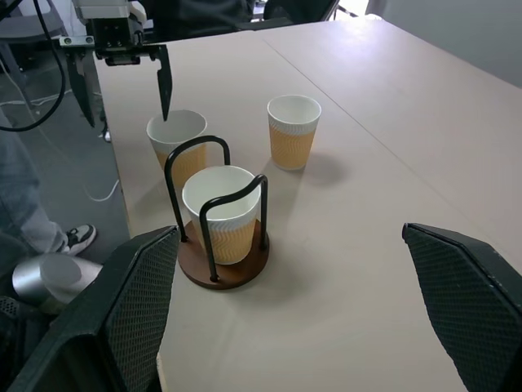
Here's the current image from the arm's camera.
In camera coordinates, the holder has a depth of 13.6 inches.
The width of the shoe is 3.9 inches.
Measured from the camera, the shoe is 52.7 inches away.
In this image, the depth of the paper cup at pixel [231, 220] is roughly 11.1 inches.
